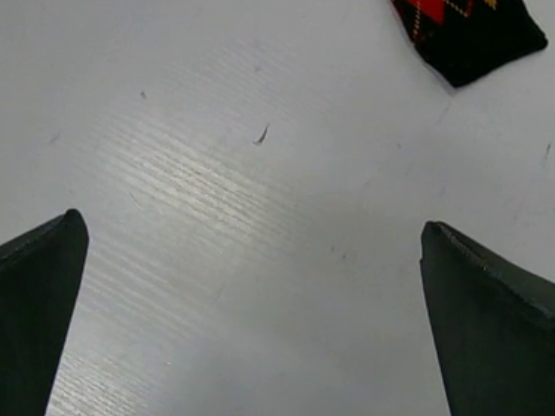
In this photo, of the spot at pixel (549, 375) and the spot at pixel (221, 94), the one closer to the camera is the spot at pixel (549, 375).
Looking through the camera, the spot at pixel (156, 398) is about 30cm away.
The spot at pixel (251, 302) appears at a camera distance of 31cm.
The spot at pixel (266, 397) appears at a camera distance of 31cm.
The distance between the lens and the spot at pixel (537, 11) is 35cm.
